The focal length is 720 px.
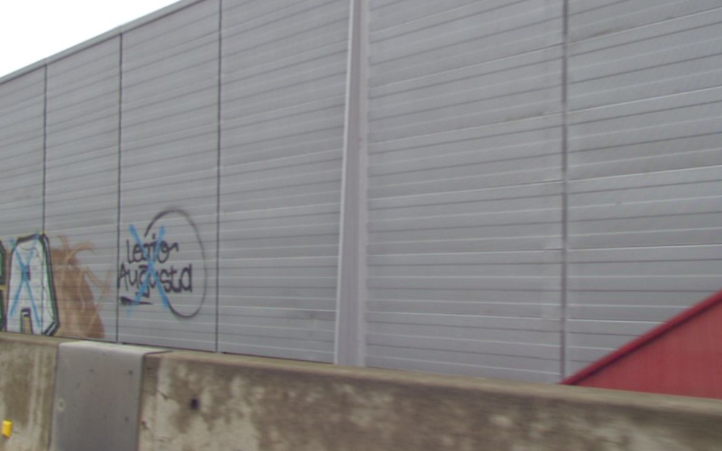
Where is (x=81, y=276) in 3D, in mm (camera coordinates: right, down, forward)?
(-3838, 688, 9689)

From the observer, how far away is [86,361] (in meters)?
9.50

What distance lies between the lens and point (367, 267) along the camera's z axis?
6.55 meters

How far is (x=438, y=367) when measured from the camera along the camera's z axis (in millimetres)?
5951

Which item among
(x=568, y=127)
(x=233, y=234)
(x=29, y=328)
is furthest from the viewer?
(x=29, y=328)

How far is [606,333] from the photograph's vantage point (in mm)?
5091

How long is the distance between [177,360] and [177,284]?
875mm

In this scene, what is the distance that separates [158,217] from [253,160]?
1.74 metres

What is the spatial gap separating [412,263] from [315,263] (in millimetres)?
1152

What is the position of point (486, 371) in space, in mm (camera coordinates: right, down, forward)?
(981, 1125, 5644)

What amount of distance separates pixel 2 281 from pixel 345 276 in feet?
24.2

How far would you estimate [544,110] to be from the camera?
18.3 feet

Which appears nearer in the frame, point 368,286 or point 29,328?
point 368,286

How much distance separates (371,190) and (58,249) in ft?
18.6

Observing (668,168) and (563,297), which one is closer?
(668,168)

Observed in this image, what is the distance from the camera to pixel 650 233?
4955 mm

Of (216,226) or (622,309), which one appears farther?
(216,226)

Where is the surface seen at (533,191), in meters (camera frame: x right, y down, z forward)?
(1.31, -0.24, 5.57)

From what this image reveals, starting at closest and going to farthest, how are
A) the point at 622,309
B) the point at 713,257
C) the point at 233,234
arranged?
the point at 713,257, the point at 622,309, the point at 233,234

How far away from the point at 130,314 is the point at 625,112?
622 cm

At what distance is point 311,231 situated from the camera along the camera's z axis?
22.9ft

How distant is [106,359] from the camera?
927cm

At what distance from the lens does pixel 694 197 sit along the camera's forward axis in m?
4.82
